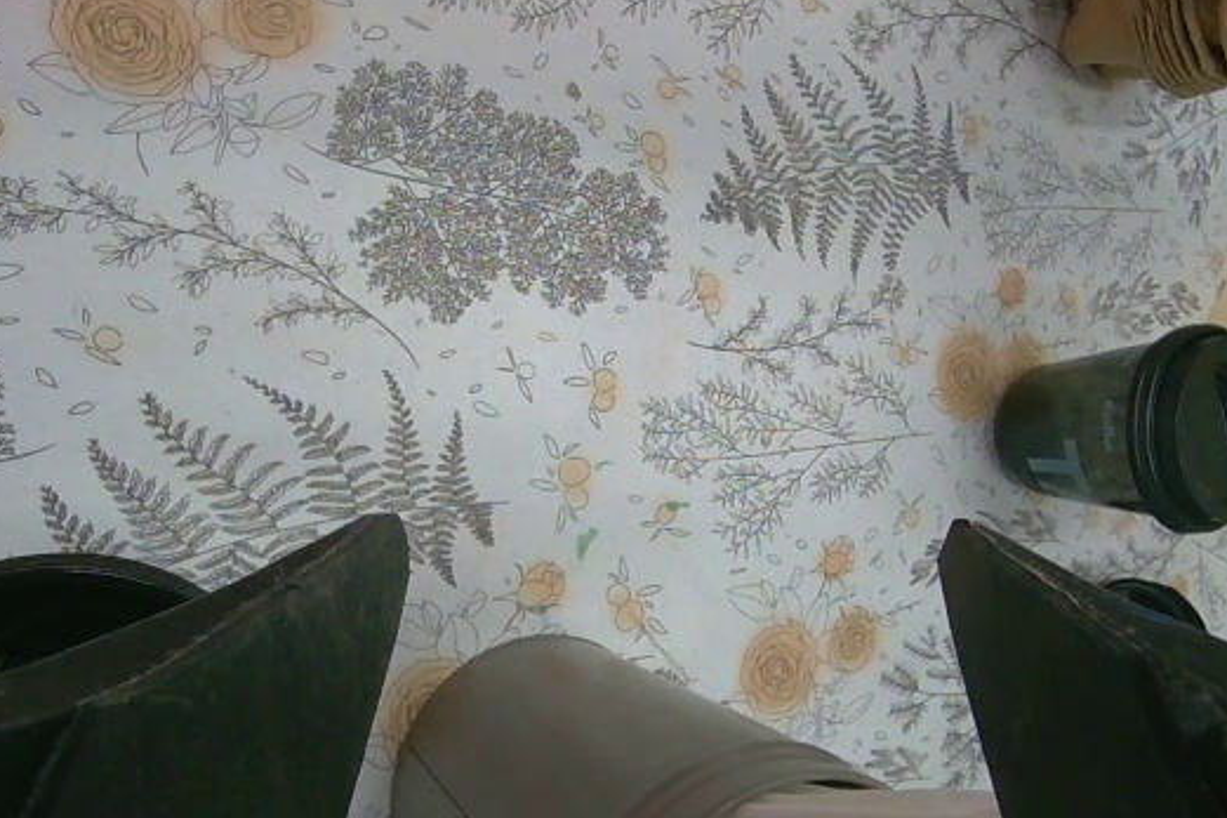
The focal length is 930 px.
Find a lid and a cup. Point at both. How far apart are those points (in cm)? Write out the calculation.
Lid: at (1206, 397), depth ≈ 38.2 cm
Cup: at (1169, 432), depth ≈ 37.0 cm
Offset across the image ≈ 2.7 cm
Depth offset = 38.2 - 37.0 = 1.2 cm
Straight-line distance = sqrt(offset across the image^2 + depth offset^2) = sqrt(2.7^2 + 1.2^2) = 3.0 cm
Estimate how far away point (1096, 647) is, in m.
0.096
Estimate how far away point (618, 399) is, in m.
0.357
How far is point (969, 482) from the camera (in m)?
0.454
